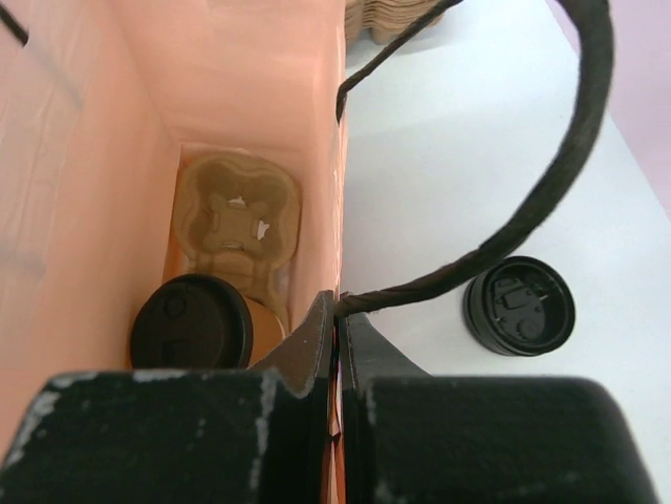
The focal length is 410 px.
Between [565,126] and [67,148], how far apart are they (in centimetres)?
51.9

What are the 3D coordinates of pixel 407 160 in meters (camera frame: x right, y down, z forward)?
(0.074, -0.105, 0.456)

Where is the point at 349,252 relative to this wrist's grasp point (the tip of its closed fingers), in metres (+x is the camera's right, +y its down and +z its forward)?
(0.011, -0.019, 0.267)

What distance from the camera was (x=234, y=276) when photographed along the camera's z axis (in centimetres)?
35.6

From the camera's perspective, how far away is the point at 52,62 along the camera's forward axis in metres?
0.191

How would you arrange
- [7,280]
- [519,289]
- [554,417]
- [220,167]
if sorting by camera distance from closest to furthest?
1. [554,417]
2. [7,280]
3. [220,167]
4. [519,289]

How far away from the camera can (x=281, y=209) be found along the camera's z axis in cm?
35.9

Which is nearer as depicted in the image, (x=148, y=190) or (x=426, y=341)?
(x=148, y=190)

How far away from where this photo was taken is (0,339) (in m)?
0.165

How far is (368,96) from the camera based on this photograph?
474 mm

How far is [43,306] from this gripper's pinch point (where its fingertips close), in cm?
14.3

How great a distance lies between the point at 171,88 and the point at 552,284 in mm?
361

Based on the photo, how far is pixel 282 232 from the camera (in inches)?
14.15

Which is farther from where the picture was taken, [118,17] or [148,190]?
[148,190]

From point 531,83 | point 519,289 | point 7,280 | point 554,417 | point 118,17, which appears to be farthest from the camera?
point 531,83

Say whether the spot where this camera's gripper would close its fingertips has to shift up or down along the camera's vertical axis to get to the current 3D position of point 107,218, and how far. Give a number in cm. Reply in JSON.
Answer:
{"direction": "up", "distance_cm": 3.8}

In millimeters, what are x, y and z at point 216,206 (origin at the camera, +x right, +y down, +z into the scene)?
(-109, -42, 360)

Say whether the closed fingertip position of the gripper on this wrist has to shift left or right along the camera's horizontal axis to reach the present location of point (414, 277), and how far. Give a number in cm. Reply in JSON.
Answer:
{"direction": "right", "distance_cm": 7.7}

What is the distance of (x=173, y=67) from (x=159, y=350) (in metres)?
0.183

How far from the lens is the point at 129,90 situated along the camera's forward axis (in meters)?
0.258

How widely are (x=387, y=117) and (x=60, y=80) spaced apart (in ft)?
1.113

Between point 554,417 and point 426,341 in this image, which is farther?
point 426,341

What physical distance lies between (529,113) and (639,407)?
346 millimetres

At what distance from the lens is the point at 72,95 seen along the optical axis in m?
0.206

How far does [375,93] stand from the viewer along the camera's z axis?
475 millimetres

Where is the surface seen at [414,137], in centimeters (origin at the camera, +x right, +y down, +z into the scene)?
(8.5, -13.3, 46.6)

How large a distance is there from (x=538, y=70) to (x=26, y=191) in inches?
21.92
